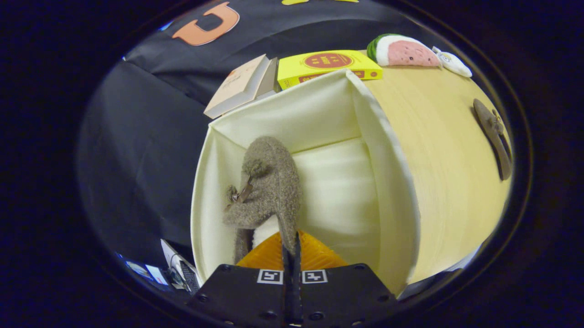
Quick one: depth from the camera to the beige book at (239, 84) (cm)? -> 29.9
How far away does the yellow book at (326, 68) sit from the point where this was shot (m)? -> 0.278
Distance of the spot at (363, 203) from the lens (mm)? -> 190
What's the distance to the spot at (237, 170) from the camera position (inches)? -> 7.6
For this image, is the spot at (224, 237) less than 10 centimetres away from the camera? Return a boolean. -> False
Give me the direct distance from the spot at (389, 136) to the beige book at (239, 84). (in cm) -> 37.2
